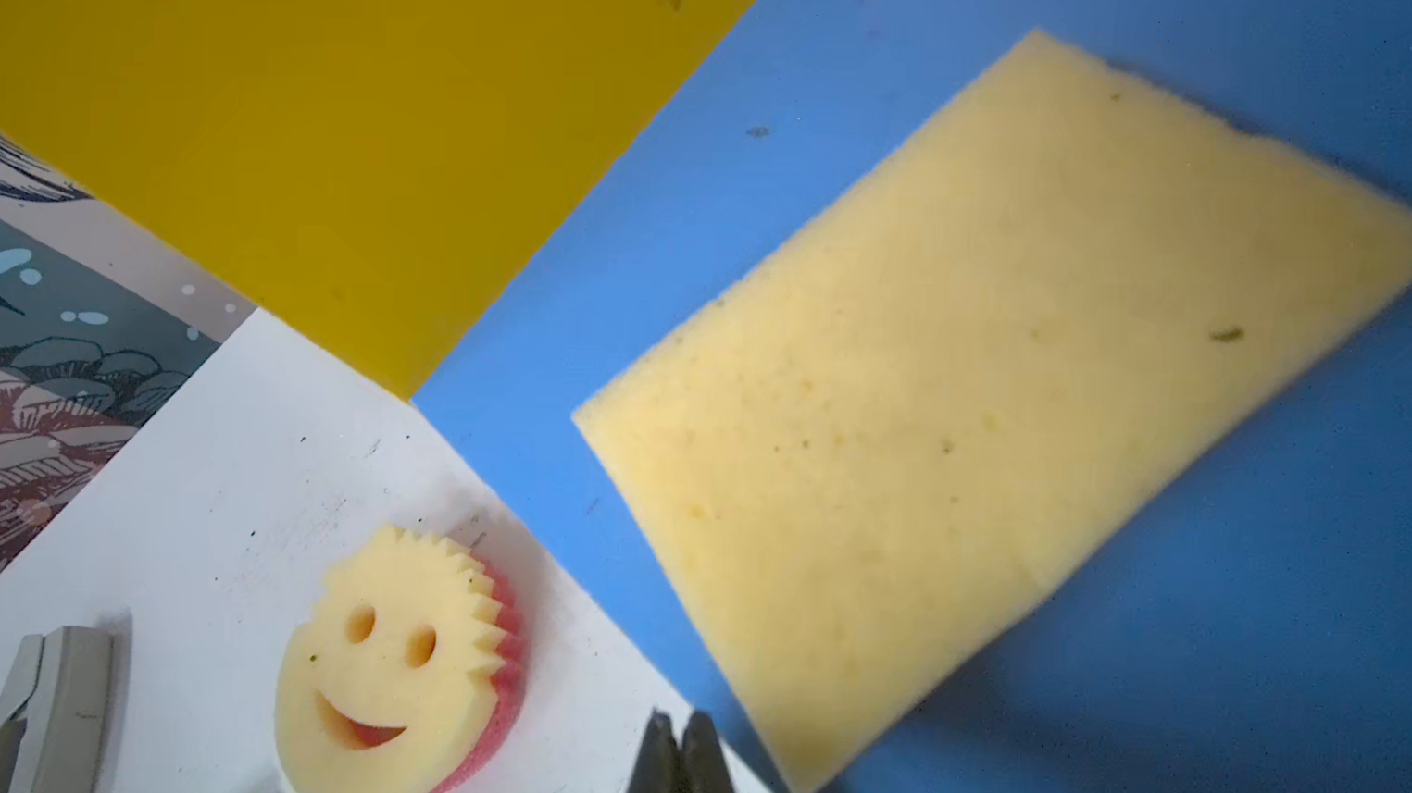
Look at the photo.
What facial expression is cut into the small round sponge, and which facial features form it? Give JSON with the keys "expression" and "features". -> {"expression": "smiling", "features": ["two eyes", "mouth"]}
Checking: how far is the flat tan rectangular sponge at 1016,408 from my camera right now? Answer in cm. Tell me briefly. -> Its depth is about 10.4 centimetres.
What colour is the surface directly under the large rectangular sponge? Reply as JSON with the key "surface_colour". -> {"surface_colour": "blue"}
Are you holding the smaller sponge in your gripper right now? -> No, the smaller sponge is resting on the white surface, not in your gripper.
